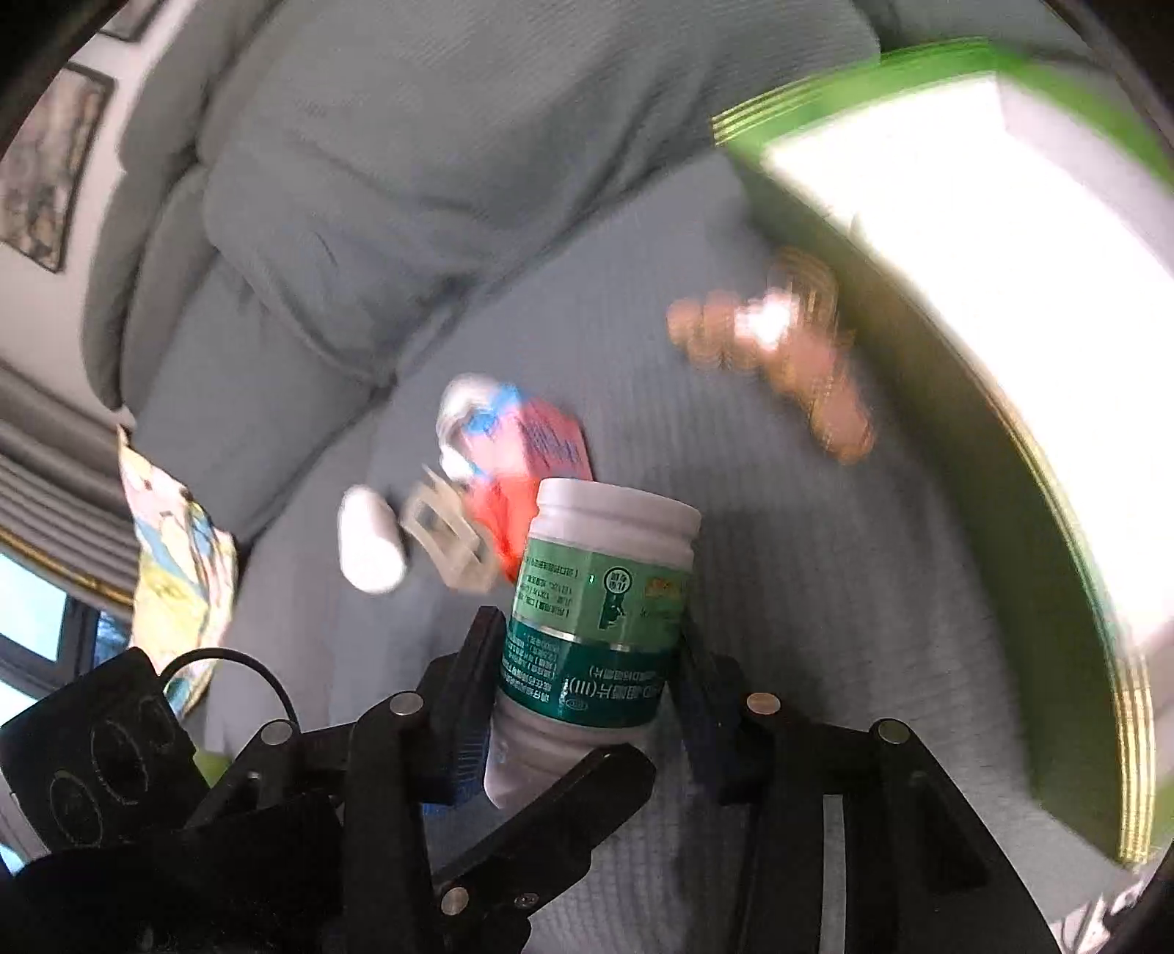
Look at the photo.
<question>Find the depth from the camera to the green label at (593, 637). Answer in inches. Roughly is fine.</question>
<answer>It's 4 inches away.</answer>
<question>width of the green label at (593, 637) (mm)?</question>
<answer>About 39 millimetres across.</answer>
